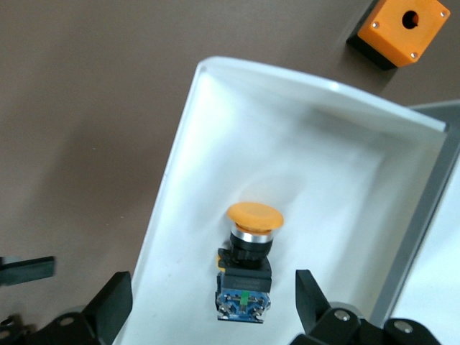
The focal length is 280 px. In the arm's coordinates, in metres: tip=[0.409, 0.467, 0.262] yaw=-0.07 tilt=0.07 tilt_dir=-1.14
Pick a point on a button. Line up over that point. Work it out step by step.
Button: pixel (249, 262)
Where the gripper would land: (214, 242)
Error right in the image ≈ 0.023 m
Error up in the image ≈ -0.005 m
Image right, in the arm's axes = (cos(yaw), sin(yaw)) = (cos(-0.07), sin(-0.07)) = (0.998, -0.070)
Image up, in the arm's axes = (-sin(yaw), cos(yaw)) = (0.070, 0.998)
Move = error right * image right + error up * image up = 0.023 * (0.998, -0.070) + (-0.005) * (0.070, 0.998) = (0.023, -0.007) m
Goal = tip + move = (0.409, 0.467) + (0.023, -0.007) = (0.432, 0.460) m
Length of the move = sqrt(0.023^2 + (-0.007)^2) = 0.024 m
Lined up to begin with (within 0.02 m)? 0.024 >= 0.02, so no
